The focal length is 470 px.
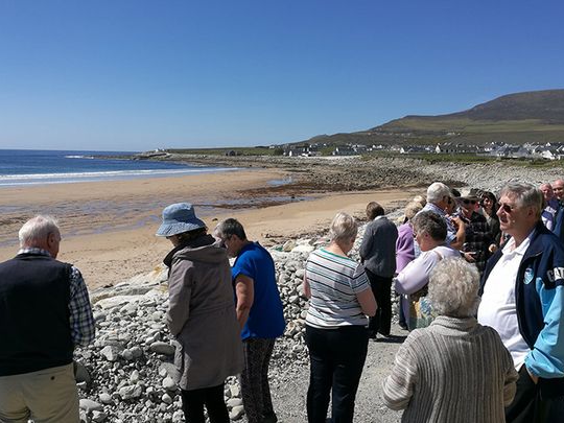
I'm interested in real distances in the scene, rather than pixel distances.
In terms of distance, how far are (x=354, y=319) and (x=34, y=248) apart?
2292 mm

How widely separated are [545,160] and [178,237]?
259 ft

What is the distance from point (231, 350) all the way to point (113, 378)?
6.34 ft

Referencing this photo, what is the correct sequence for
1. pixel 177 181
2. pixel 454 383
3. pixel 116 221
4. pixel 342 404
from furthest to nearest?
1. pixel 177 181
2. pixel 116 221
3. pixel 342 404
4. pixel 454 383

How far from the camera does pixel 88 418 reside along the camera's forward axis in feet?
13.8

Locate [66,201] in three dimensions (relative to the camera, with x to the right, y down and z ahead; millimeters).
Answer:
(-13257, -640, 28764)

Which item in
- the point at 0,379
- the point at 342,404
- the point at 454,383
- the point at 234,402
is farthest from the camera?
the point at 234,402

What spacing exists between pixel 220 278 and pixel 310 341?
3.07ft

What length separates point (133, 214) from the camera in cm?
2370

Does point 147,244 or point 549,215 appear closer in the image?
point 549,215

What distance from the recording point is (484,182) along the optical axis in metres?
46.7

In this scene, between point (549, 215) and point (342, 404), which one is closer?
point (342, 404)

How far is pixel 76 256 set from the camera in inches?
566

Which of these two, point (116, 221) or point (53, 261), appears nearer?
point (53, 261)

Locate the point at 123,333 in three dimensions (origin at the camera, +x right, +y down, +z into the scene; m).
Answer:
(-1.82, 1.40, 5.37)

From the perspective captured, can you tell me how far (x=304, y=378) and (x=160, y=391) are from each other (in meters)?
1.58

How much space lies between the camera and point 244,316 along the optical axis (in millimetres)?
3848

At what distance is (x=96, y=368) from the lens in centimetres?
480

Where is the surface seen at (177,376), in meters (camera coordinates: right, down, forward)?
(-0.78, 1.23, 3.50)

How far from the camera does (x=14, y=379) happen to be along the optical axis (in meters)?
2.87

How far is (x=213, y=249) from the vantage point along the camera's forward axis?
11.0 ft

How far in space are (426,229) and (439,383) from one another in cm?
179

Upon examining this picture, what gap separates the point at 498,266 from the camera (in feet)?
9.48
